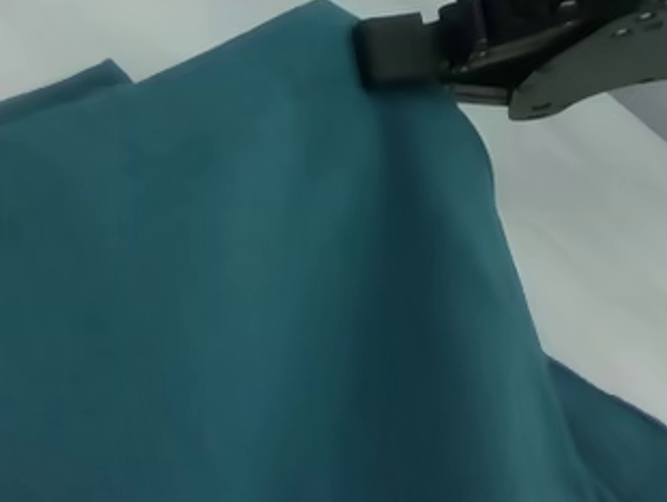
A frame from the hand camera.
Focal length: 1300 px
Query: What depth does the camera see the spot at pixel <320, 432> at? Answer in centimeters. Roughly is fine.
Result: 31 cm
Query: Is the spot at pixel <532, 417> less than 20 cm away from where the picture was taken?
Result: no
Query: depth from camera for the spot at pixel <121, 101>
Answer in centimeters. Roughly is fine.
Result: 36 cm
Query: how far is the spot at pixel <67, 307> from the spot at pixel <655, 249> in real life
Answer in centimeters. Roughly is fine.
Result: 35 cm
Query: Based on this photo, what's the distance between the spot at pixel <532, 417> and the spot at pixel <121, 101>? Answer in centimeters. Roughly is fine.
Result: 14 cm
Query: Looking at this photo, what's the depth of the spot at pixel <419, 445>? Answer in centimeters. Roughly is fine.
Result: 32 cm
